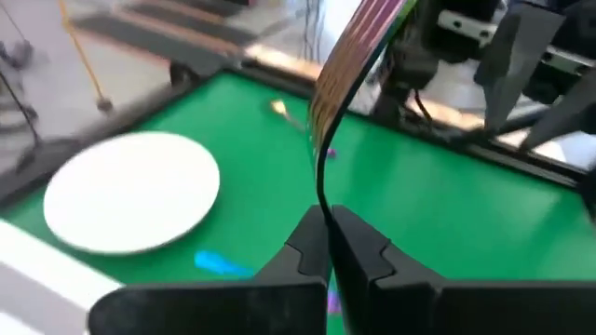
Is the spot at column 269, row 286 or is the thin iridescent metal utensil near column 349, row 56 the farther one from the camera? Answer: The thin iridescent metal utensil near column 349, row 56
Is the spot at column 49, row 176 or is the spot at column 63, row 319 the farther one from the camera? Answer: The spot at column 49, row 176
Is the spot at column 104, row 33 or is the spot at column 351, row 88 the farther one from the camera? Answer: The spot at column 104, row 33
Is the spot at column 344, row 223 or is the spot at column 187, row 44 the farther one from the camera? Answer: The spot at column 187, row 44
